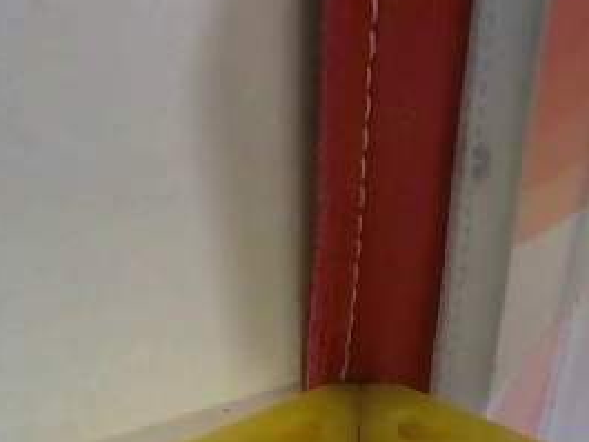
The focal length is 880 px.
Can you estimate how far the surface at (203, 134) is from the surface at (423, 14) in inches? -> 0.8 in
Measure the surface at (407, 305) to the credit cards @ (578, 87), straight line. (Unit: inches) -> 1.1 in
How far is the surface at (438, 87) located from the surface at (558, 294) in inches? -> 1.4 in
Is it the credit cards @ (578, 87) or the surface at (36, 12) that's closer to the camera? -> The surface at (36, 12)
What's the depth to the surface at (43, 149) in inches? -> 2.6 in
